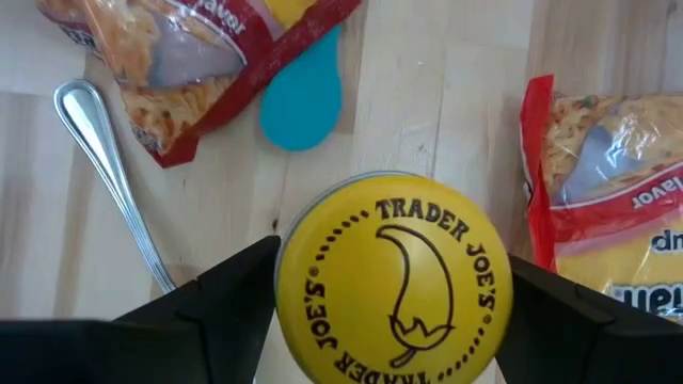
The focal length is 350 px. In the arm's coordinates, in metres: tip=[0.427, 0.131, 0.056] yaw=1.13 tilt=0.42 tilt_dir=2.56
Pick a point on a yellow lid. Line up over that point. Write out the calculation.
Yellow lid: pixel (395, 281)
Spot straight below the gripper: (375, 252)
Error right in the image ≈ -0.003 m
Error up in the image ≈ 0.000 m
Image right, in the arm's axes = (cos(yaw), sin(yaw)) = (cos(1.13), sin(1.13)) = (0.427, 0.904)
Image up, in the arm's axes = (-sin(yaw), cos(yaw)) = (-0.904, 0.427)
Move = error right × image right + error up × image up = -0.003 × (0.427, 0.904) + 0.000 × (-0.904, 0.427) = (-0.001, -0.003) m
Target = tip + move = (0.427, 0.131) + (-0.001, -0.003) = (0.426, 0.128) m
Length of the move = √((-0.001)² + (-0.003)²) = 0.003 m
Lined up to begin with (within 0.02 m)? 0.003 < 0.02, so yes
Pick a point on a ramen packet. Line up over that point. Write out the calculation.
Ramen packet: pixel (193, 52)
Spot straight below the gripper: (375, 252)
Error right in the image ≈ -0.065 m
Error up in the image ≈ 0.072 m
Image right, in the arm's axes = (cos(yaw), sin(yaw)) = (cos(1.13), sin(1.13)) = (0.427, 0.904)
Image up, in the arm's axes = (-sin(yaw), cos(yaw)) = (-0.904, 0.427)
Move = error right × image right + error up × image up = -0.065 × (0.427, 0.904) + 0.072 × (-0.904, 0.427) = (-0.093, -0.028) m
Target = tip + move = (0.427, 0.131) + (-0.093, -0.028) = (0.334, 0.103) m
Length of the move = √((-0.093)² + (-0.028)²) = 0.097 m
Lined up to begin with (within 0.02 m)? 0.097 ≥ 0.02, so no
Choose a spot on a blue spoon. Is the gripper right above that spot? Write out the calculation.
Blue spoon: pixel (302, 97)
Spot straight below the gripper: (375, 252)
Error right in the image ≈ -0.026 m
Error up in the image ≈ 0.066 m
Image right, in the arm's axes = (cos(yaw), sin(yaw)) = (cos(1.13), sin(1.13)) = (0.427, 0.904)
Image up, in the arm's axes = (-sin(yaw), cos(yaw)) = (-0.904, 0.427)
Move = error right × image right + error up × image up = -0.026 × (0.427, 0.904) + 0.066 × (-0.904, 0.427) = (-0.071, 0.005) m
Target = tip + move = (0.427, 0.131) + (-0.071, 0.005) = (0.356, 0.136) m
Length of the move = √((-0.071)² + 0.005²) = 0.071 m
Lined up (within 0.02 m)? 0.071 ≥ 0.02, so no
